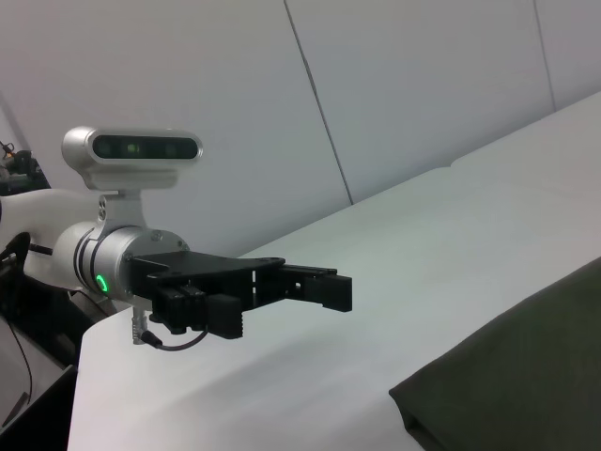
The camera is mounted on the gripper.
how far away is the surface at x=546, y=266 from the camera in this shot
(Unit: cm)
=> 53.9cm
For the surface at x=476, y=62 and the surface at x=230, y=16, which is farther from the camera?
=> the surface at x=476, y=62
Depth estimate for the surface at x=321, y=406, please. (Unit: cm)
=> 46.7cm
